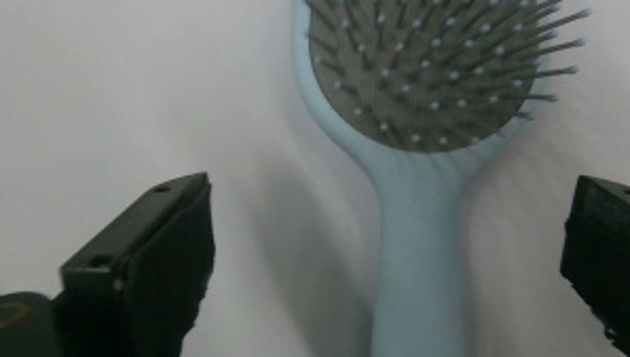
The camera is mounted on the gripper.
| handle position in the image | (419, 271) |
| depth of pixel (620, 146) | 13.7 cm |
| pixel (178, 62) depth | 14.4 cm |
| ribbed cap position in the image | Not found |
